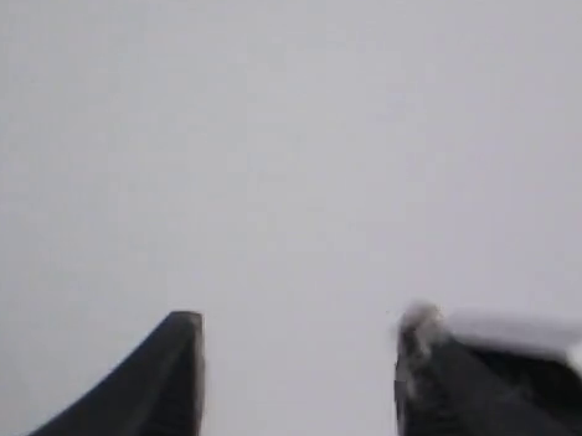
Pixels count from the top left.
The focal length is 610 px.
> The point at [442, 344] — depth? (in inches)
4.0 in.
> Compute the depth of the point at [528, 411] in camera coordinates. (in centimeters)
8.4 cm.
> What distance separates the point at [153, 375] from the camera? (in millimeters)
90 mm.
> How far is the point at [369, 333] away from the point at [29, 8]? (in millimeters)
324 mm.
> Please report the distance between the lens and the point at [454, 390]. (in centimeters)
8.9 cm.
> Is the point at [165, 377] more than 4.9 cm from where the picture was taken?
Yep.
